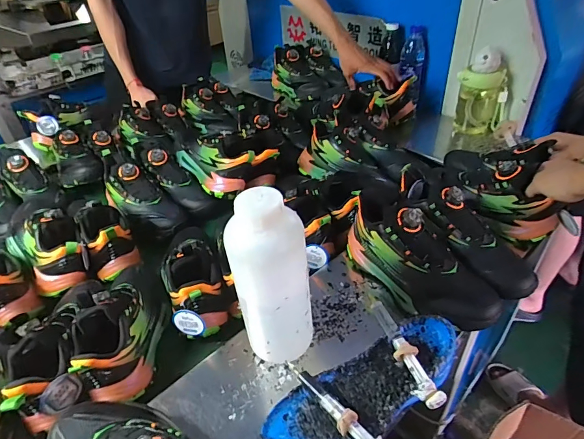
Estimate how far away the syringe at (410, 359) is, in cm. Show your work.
Edges: (370, 305), (441, 406)
Physical span parallel to the image plane ≈ 15.6 cm
Apparent span = √((441 − 370)² + (406 − 305)²) = 123 px
Focal length ≈ 390 px
Distance = focal length × physical span / apparent span = 390 × 15.6 / 123 = 49.5 cm
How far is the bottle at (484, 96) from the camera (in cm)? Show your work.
Edges: (487, 46), (480, 135)
Physical span parallel to the image plane ≈ 21.8 cm
Apparent span = √((487 − 480)² + (135 − 46)²) = 89 px
Distance = focal length × physical span / apparent span = 390 × 21.8 / 89 = 95.5 cm
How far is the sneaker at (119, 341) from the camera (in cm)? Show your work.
Edges: (141, 264), (100, 401)
Physical span parallel to the image plane ≈ 21.0 cm
Apparent span = √((141 − 100)² + (401 − 264)²) = 143 px
Distance = focal length × physical span / apparent span = 390 × 21.0 / 143 = 57.3 cm
